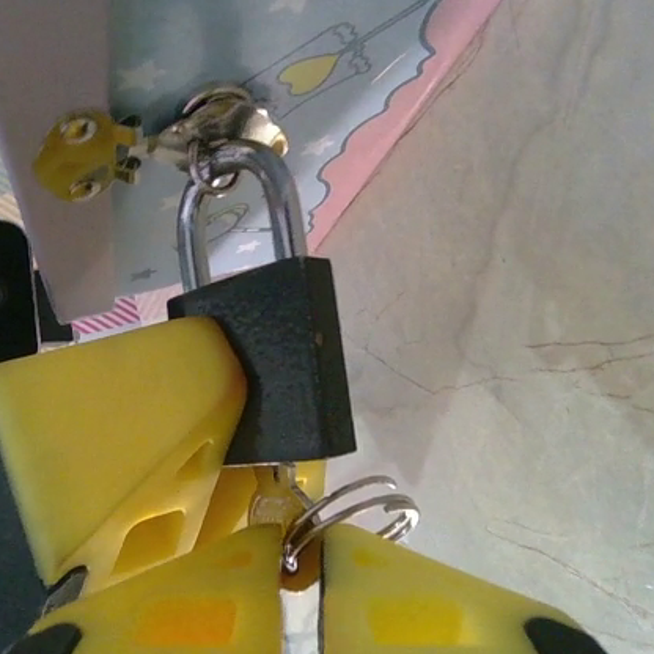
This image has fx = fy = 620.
the key near <271, 497> L-R distance from jaws ... 0.5 cm to the left
remaining end effector advance to the key near <271, 497> ... 0.7 cm
the pale blue tin near <315, 24> offset from the fingertips along pointing direction ... 3.1 cm
fingertip offset to the padlock near <275, 356> ... 0.4 cm to the left / 3.0 cm up / 0.9 cm forward
